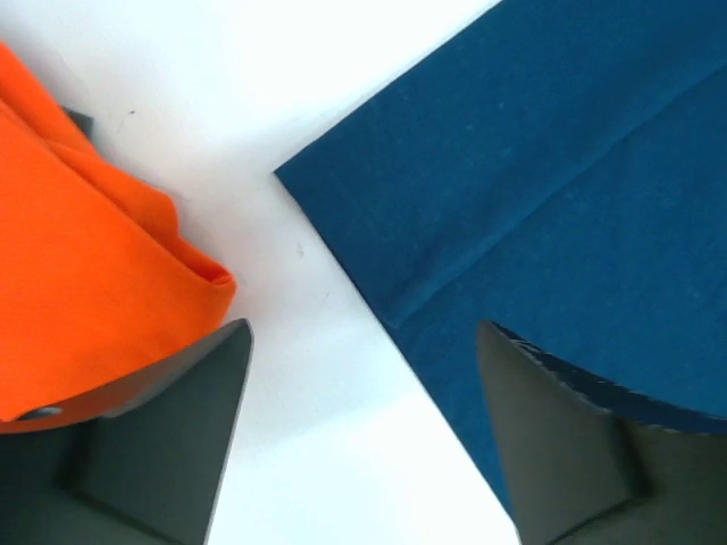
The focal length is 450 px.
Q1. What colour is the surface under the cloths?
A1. White

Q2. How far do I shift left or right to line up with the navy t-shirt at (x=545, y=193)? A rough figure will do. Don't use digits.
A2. Right nine centimetres.

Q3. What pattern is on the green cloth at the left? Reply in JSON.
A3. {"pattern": "none, it is plain", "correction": "the cloth at the left is orange, not green"}

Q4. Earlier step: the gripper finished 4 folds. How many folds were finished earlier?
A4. The gripper finished 4 folds earlier.

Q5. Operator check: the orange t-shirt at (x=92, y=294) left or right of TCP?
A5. Left.

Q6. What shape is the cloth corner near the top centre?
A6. It is roughly a right-angled corner with straight edges.

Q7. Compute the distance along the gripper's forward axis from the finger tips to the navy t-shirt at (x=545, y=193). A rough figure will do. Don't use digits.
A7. Nine centimetres.

